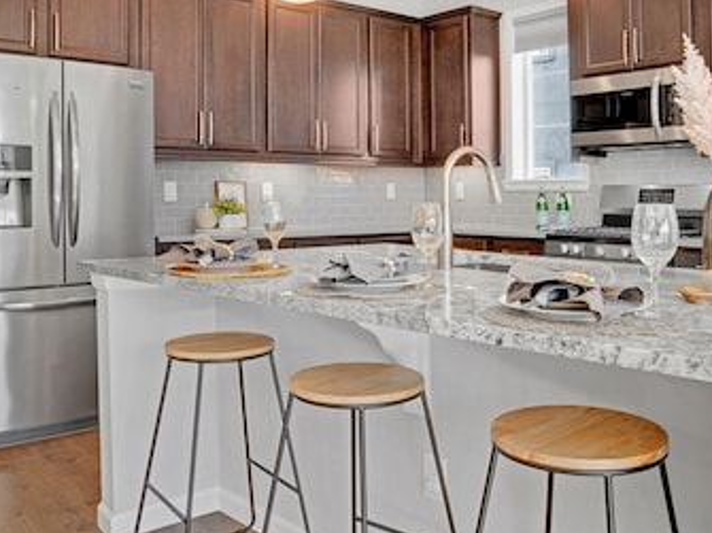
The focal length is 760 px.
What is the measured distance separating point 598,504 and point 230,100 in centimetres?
355

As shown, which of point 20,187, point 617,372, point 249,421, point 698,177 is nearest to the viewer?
point 617,372

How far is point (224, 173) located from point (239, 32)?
0.92 metres

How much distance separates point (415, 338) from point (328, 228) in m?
3.65

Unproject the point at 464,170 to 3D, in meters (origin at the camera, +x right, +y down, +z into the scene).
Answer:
(0.82, -0.72, 5.64)

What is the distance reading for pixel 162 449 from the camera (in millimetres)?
2703

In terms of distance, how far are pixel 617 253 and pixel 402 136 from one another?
2.04 m

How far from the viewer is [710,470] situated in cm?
145

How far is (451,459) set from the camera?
1.94 meters

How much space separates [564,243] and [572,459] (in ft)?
10.3

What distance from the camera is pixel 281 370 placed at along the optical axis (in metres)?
2.49

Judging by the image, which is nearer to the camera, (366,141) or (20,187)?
(20,187)

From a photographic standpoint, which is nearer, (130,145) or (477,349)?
(477,349)

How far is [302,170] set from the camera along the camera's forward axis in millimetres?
5399

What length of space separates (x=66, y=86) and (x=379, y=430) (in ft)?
8.03

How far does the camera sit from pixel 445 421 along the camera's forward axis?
76.9 inches

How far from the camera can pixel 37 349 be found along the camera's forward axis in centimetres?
365

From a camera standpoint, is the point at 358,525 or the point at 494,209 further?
the point at 494,209

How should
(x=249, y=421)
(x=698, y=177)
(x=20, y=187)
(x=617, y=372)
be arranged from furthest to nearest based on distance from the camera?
(x=698, y=177), (x=20, y=187), (x=249, y=421), (x=617, y=372)

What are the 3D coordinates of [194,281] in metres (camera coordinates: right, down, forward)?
(-0.42, 0.04, 1.99)

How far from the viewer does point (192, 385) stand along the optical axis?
2.74m

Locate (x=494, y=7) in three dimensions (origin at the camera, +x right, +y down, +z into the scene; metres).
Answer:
(1.00, -1.87, 5.31)

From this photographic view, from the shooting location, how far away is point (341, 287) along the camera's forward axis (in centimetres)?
170
